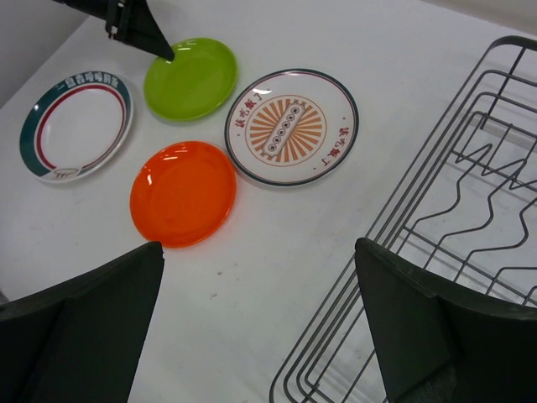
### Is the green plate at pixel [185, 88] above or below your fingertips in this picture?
Above

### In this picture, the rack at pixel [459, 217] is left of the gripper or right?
Right

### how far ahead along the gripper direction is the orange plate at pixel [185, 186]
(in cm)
~22.8 cm

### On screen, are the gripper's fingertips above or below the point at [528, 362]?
Above

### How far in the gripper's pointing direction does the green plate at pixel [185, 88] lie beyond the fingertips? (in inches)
~15.2 in

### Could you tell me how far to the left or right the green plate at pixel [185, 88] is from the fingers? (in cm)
Left 12.4 cm

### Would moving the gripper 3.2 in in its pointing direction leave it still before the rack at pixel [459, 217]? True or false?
True

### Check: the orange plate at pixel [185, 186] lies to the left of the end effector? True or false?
True

